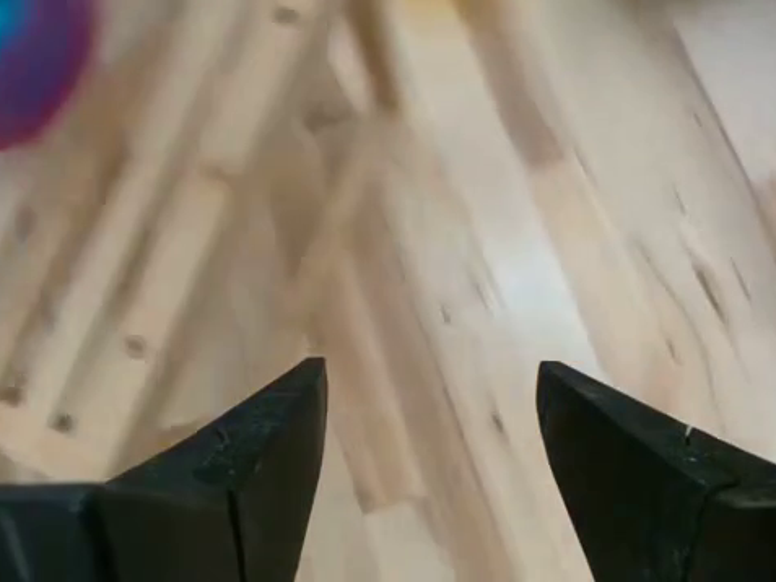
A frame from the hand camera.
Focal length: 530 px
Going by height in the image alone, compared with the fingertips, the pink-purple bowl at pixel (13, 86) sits higher.
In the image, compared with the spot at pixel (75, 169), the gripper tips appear lower.
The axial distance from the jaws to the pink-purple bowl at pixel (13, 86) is 3.9 in.
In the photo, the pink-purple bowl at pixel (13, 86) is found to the left of the gripper.
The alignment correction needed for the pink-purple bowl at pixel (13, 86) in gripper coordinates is 5.5 in to the left and 2.3 in up.
